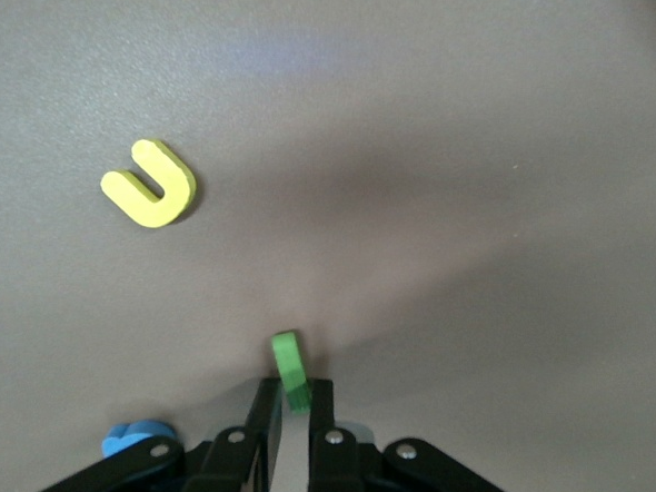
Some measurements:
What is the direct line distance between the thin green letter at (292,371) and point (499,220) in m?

0.091

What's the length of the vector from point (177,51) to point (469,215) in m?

0.110

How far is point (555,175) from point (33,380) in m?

0.202

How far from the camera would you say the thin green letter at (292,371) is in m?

0.153

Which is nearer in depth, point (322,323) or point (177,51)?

point (177,51)

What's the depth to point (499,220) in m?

0.153

